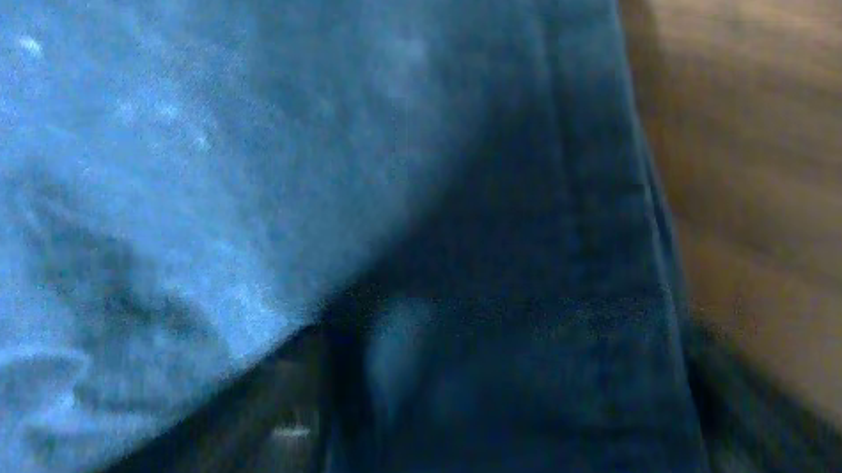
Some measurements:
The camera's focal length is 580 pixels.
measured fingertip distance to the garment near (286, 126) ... 5.6 cm
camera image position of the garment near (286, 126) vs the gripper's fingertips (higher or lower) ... higher
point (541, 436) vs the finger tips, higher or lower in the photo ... lower
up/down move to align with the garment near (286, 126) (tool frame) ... 3.4 cm up
